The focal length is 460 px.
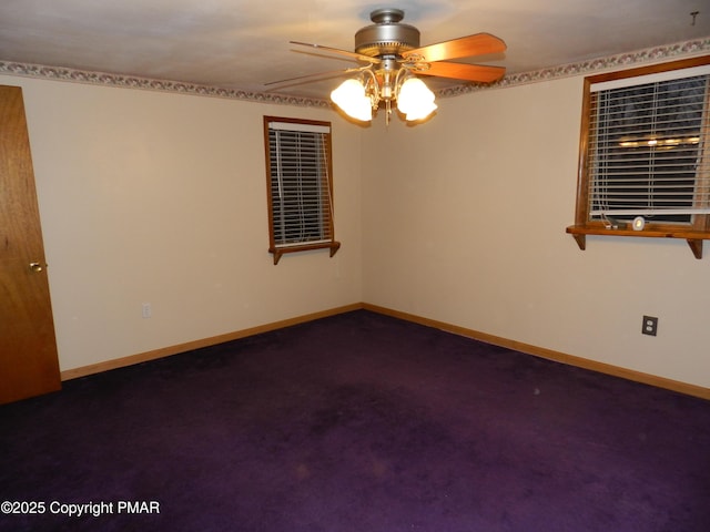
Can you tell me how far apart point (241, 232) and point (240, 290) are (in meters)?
0.58

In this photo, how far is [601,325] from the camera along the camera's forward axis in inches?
142

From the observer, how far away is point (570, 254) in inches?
146

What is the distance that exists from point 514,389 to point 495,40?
2443 mm

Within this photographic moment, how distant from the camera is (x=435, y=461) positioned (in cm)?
252

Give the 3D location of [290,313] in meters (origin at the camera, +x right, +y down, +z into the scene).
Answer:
(-0.70, 0.51, 5.00)

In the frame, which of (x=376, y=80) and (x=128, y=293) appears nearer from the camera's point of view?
(x=376, y=80)

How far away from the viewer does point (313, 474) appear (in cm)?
242

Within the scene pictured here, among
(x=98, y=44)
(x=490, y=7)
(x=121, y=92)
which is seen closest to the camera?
(x=490, y=7)

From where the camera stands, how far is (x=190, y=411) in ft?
10.2

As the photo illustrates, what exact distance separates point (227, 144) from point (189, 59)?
3.76 feet

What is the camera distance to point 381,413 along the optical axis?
305 centimetres

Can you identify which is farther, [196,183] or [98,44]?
[196,183]

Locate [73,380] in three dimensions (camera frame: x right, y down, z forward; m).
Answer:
(-2.21, 0.90, 3.63)

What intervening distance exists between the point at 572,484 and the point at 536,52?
2.70 m

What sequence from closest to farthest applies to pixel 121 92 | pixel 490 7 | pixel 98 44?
1. pixel 490 7
2. pixel 98 44
3. pixel 121 92

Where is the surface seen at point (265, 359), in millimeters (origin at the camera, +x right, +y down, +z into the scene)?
(-781, 819, 4027)

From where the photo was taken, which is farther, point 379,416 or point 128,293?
point 128,293

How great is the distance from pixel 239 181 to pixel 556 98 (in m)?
2.87

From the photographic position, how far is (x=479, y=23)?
8.39 feet

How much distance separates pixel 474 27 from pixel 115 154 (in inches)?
112

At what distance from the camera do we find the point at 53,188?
3455mm

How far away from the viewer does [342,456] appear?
258 centimetres
